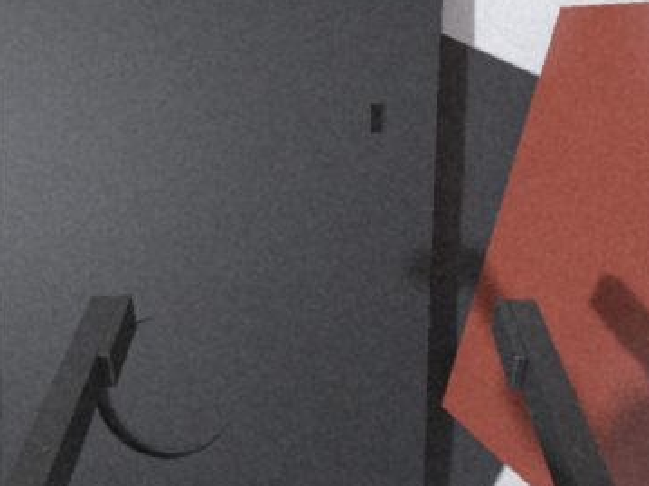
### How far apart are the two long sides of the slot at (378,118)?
0.2in

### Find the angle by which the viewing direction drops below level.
80°

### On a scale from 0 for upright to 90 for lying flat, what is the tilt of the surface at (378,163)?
90°

